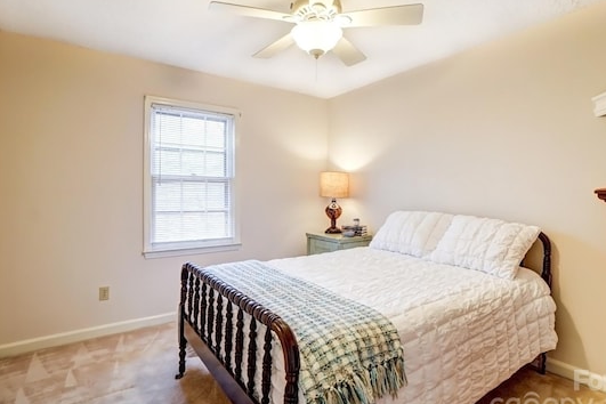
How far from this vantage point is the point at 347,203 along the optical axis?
405cm

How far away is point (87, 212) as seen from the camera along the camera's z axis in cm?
299

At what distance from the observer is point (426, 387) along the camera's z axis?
4.81 ft

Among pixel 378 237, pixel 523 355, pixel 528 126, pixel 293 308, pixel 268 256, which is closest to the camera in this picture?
pixel 293 308

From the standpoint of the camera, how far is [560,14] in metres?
2.09

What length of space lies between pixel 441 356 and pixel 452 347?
0.09m

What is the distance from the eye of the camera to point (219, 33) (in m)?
2.55

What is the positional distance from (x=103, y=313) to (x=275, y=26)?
108 inches

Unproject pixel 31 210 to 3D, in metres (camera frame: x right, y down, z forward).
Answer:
(-2.10, 0.06, 2.79)

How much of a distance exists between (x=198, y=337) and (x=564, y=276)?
7.91 feet

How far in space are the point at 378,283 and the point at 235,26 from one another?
6.61ft

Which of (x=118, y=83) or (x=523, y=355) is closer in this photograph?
(x=523, y=355)

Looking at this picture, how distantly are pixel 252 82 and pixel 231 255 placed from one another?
1880 millimetres

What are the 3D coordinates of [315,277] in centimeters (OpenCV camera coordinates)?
(9, 47, 213)

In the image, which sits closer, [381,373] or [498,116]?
[381,373]

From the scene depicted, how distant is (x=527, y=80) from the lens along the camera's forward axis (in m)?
2.31

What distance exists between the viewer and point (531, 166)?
2307 mm

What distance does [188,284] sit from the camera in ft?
7.68

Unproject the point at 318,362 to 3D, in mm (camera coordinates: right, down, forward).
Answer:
(61, 565, 1206)

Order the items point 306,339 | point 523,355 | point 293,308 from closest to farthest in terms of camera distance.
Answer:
point 306,339
point 293,308
point 523,355

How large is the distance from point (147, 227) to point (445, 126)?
2849 mm

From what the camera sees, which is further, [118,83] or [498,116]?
[118,83]

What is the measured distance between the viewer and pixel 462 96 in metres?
2.74
